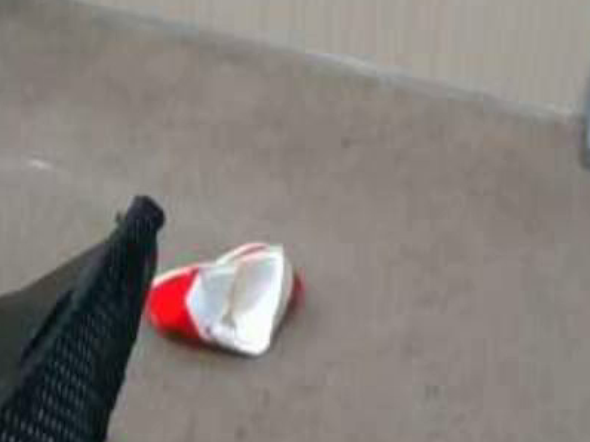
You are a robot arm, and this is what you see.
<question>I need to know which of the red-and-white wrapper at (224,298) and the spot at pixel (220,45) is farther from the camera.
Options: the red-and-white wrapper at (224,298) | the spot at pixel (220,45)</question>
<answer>the spot at pixel (220,45)</answer>
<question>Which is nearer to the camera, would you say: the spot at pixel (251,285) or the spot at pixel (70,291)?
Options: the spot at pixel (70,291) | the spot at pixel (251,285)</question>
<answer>the spot at pixel (70,291)</answer>
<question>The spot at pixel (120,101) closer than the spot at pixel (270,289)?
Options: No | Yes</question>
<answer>No</answer>
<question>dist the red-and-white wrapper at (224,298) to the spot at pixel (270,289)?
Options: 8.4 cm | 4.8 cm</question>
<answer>4.8 cm</answer>
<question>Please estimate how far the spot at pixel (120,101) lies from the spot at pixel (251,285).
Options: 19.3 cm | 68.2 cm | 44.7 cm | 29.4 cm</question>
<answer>44.7 cm</answer>
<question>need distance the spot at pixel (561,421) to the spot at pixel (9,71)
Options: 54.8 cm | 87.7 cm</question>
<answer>87.7 cm</answer>
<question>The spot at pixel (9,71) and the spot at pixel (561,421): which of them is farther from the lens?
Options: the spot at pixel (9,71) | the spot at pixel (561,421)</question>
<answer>the spot at pixel (9,71)</answer>
